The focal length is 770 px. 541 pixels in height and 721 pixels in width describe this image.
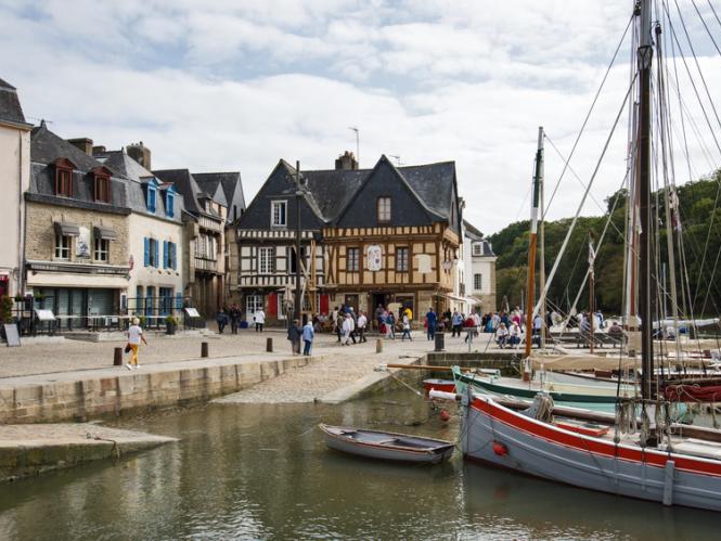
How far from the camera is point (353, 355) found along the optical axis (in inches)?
1026

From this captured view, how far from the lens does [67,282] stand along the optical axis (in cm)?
3072

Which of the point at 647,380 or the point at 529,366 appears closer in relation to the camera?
the point at 647,380

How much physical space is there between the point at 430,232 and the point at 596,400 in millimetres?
22894

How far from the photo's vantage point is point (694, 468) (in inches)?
417

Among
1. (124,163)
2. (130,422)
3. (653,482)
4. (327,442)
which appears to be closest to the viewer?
(653,482)

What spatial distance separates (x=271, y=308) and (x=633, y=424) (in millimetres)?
30171

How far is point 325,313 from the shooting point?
40516 mm

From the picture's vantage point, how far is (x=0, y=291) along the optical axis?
28426 mm

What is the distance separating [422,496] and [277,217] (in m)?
31.0

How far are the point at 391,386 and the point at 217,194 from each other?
25.8 m

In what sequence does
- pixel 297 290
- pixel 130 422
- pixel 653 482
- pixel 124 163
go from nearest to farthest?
1. pixel 653 482
2. pixel 130 422
3. pixel 297 290
4. pixel 124 163

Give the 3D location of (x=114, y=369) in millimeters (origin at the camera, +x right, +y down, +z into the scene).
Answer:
(-5890, 2361, 18431)

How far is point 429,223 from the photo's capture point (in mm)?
38971

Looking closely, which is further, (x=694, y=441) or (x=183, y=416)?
(x=183, y=416)

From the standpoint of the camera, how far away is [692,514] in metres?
10.5

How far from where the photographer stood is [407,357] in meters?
25.3

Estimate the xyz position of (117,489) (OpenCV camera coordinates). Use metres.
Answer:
(-3.55, 3.20, 11.25)

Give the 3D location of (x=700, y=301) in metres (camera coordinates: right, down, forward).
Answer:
(24.39, 2.25, 55.57)

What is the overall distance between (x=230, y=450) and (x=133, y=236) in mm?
22583

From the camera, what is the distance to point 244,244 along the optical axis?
41.1 meters

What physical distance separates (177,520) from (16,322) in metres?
18.3
